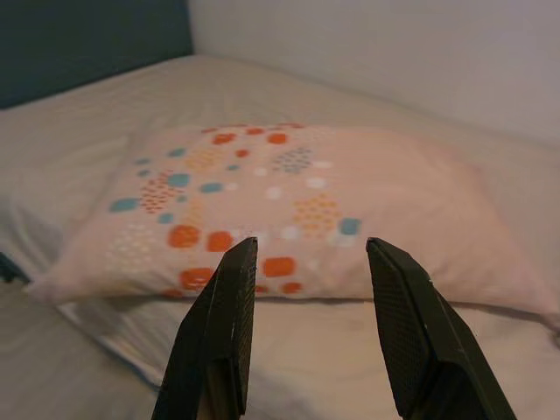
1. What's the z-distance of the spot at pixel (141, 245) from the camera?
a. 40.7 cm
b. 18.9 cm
a
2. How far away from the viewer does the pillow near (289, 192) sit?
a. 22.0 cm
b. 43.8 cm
b
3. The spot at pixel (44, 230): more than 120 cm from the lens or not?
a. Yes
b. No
b
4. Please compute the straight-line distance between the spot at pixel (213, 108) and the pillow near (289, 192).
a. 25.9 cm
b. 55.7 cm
b
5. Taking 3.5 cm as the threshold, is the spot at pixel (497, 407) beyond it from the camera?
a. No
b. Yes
b
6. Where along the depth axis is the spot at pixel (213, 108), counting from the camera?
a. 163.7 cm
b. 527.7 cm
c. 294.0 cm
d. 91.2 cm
d
